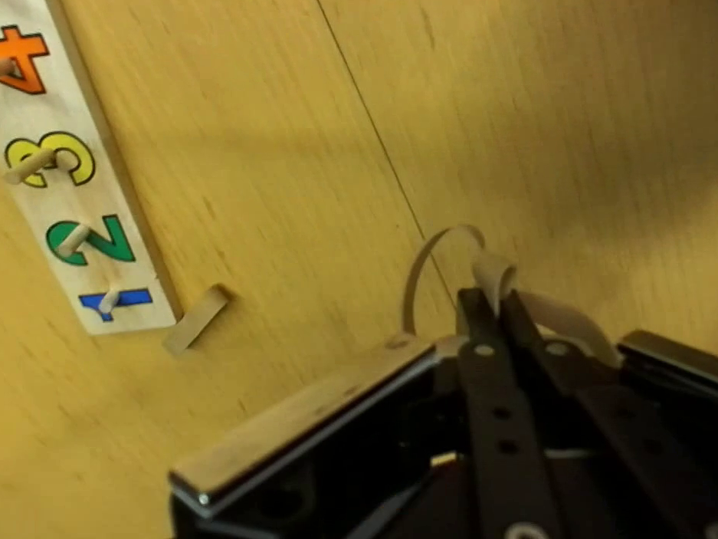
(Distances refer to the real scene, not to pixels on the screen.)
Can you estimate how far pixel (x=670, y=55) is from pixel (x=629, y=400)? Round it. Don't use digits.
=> Twenty-one centimetres
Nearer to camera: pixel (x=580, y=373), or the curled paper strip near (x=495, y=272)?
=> Pixel (x=580, y=373)
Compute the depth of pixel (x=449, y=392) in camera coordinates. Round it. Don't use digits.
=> Twelve centimetres
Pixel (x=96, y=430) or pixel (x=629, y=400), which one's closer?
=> Pixel (x=629, y=400)
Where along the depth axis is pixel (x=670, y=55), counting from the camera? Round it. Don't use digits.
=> Twenty-five centimetres
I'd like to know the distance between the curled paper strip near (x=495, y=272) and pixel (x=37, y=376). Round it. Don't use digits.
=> Thirty-two centimetres
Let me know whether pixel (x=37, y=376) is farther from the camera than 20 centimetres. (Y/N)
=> Y
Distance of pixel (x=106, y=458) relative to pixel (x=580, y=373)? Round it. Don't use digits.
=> Thirty-eight centimetres
